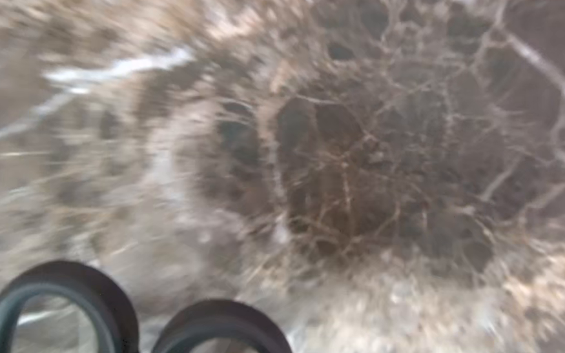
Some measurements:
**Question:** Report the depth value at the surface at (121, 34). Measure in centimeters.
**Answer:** 12.9 cm

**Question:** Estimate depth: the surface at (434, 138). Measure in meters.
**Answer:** 0.123 m

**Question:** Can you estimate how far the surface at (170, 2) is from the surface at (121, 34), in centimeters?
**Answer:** 1.8 cm

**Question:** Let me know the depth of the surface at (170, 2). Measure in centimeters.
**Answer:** 12.6 cm

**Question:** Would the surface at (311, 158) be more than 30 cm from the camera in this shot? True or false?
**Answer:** false

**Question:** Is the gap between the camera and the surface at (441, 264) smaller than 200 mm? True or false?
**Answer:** true

